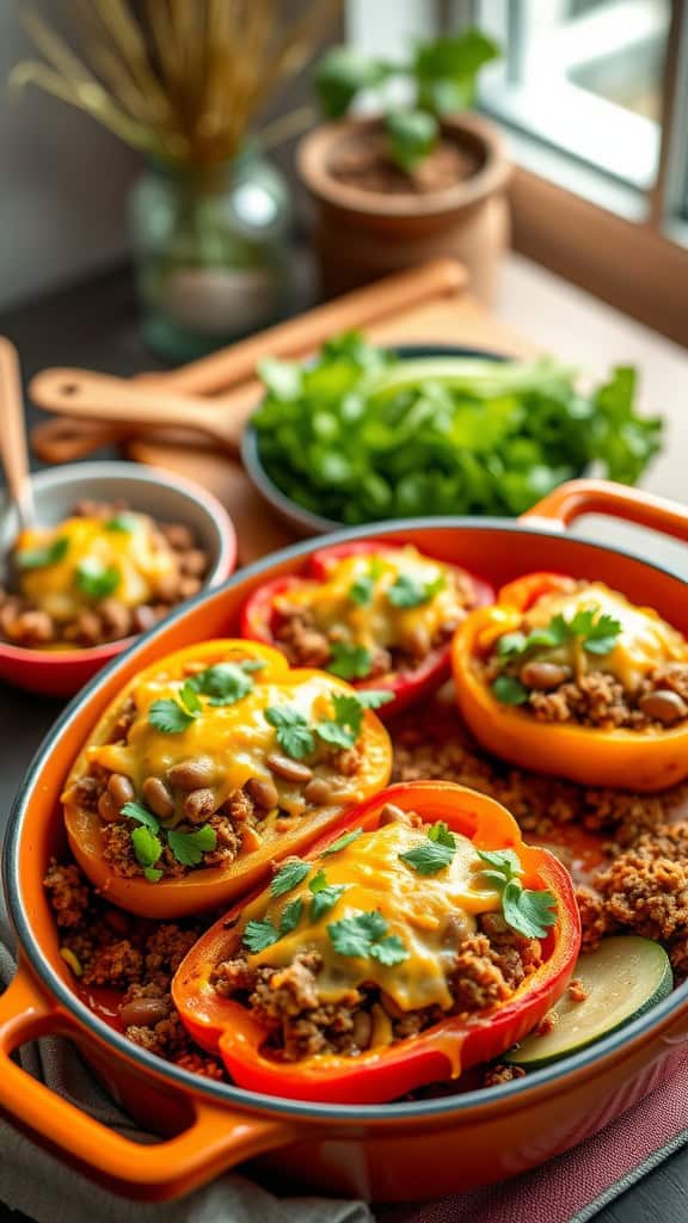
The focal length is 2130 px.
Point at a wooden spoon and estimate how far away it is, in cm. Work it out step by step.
Position in the image: (146, 405)
Edges: (31, 388), (246, 419)
Apparent size = √((246 - 31)² + (419 - 388)²) = 217 px
True size ≈ 13.2 cm
Distance = focal length · true size / apparent size = 2130 · 13.2 / 217 = 129.6 cm
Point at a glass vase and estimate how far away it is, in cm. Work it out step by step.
Position in the image: (209, 254)
Edges: (185, 360), (244, 154)
Apparent size = √((244 - 185)² + (360 - 154)²) = 214 px
True size ≈ 14.1 cm
Distance = focal length · true size / apparent size = 2130 · 14.1 / 214 = 140.3 cm
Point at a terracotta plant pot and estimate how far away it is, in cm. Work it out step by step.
Position in the image: (410, 214)
Edges: (317, 209), (505, 209)
Apparent size = 505 - 317 = 188 px
True size ≈ 12.4 cm
Distance = focal length · true size / apparent size = 2130 · 12.4 / 188 = 140.5 cm
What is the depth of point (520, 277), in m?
1.498
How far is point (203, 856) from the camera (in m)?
0.963
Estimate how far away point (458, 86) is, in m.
1.398
